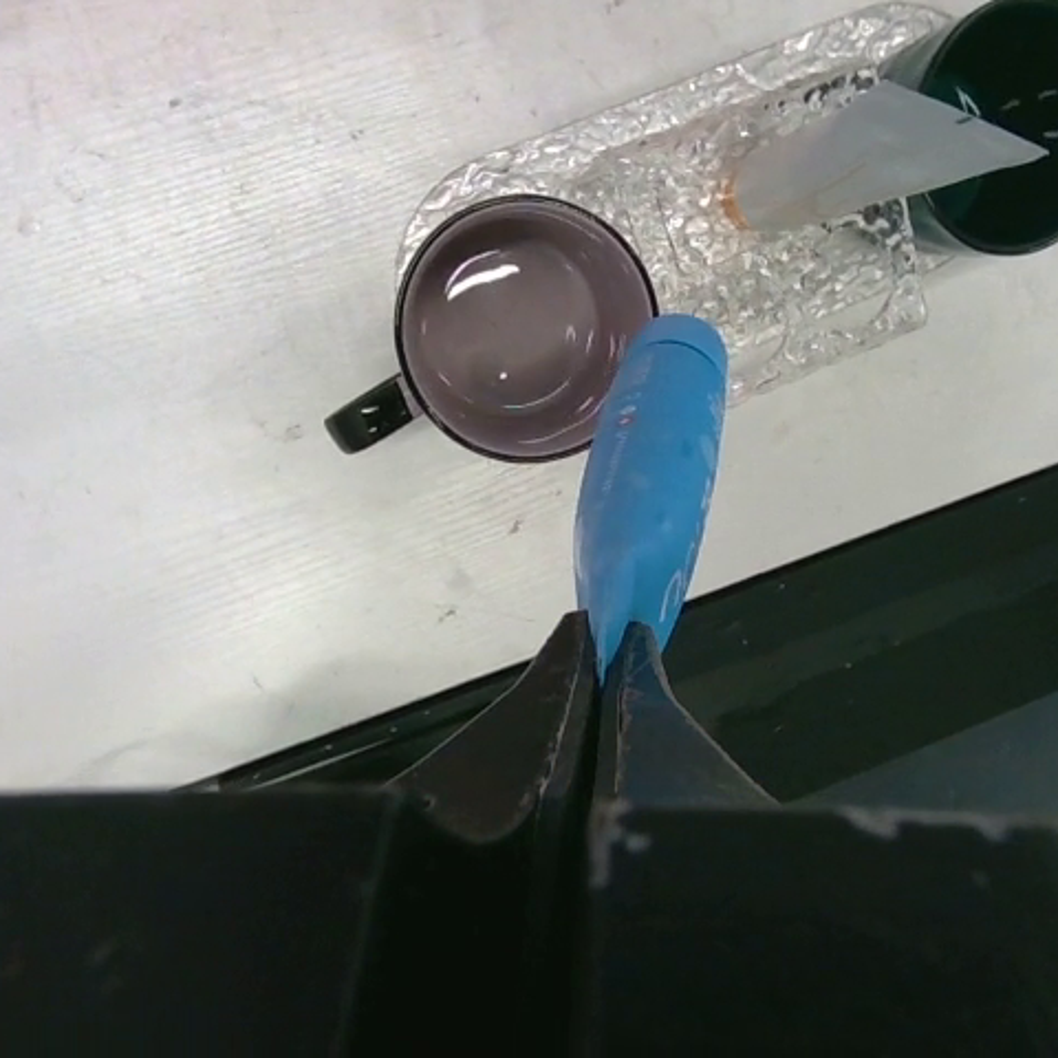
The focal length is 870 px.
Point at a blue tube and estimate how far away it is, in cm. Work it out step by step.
Position in the image: (644, 501)
Endpoints: (582, 481), (705, 507)
Size in the image = √((705 - 582)² + (507 - 481)²) = 126 px
Real size ≈ 2.4 cm
Depth = focal length × real size / size in the image = 870 × 2.4 / 126 = 16.6 cm
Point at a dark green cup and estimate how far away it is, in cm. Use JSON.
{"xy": [1030, 67], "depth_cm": 33.5}
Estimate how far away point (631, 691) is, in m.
0.10
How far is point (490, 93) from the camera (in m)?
0.35
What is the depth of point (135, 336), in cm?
34.4
